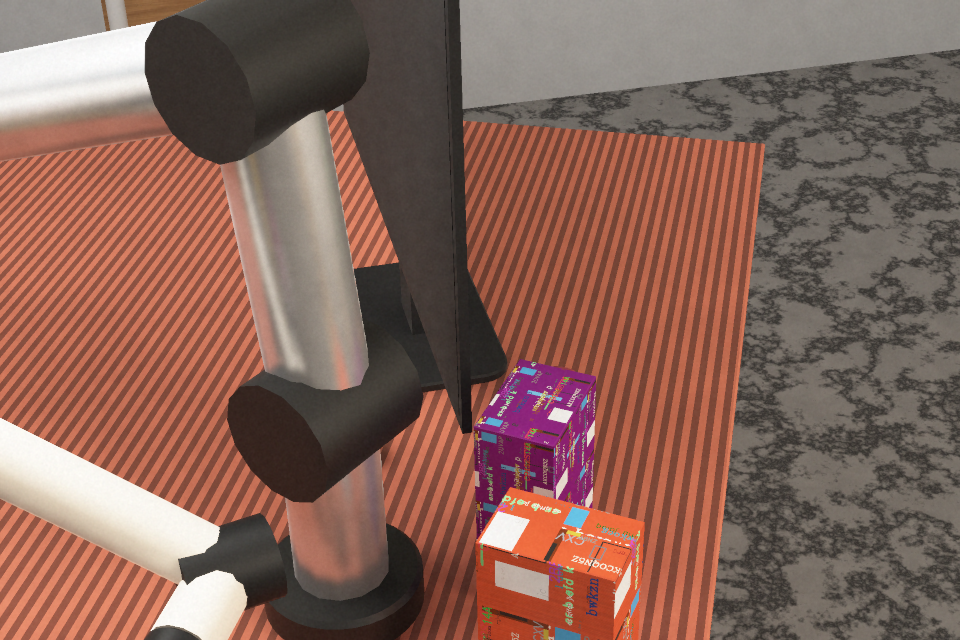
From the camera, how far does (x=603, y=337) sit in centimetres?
143.5

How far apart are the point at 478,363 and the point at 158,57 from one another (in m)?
0.570

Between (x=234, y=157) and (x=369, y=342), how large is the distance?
0.642 ft

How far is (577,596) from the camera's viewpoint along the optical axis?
3.111 feet

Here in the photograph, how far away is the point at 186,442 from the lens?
1312 mm

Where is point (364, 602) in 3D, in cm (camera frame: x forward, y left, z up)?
(109.4, 8.6, -21.0)

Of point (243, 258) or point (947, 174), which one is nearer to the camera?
point (243, 258)

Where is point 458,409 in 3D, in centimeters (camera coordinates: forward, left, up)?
(115.7, 1.7, -7.0)

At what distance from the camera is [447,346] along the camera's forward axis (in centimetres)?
116.5

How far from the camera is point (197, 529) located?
942 mm

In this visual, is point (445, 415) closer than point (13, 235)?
Yes

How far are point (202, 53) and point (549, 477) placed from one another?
15.26 inches

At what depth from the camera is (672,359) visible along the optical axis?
140.2cm

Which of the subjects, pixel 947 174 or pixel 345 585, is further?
pixel 947 174

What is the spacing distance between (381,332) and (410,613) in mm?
224

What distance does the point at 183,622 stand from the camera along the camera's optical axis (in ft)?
2.950

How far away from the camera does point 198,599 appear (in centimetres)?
91.4
